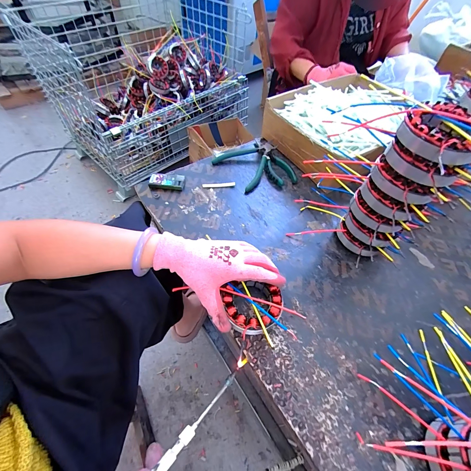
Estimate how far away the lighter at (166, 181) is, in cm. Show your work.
Opposite edges: (149, 180), (184, 183)
True span ≈ 7.3 cm
Span in the image = √((184 − 149)² + (183 − 180)²) = 35 px
Focal length ≈ 250 px
Distance from the camera = focal length × true span / span in the image = 250 × 7.3 / 35 = 52.1 cm
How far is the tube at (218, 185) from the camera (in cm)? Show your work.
Opposite edges: (202, 186), (235, 184)
True span ≈ 6.9 cm
Span in the image = √((235 − 202)² + (186 − 184)²) = 33 px
Distance from the camera = focal length × true span / span in the image = 250 × 6.9 / 33 = 52.3 cm
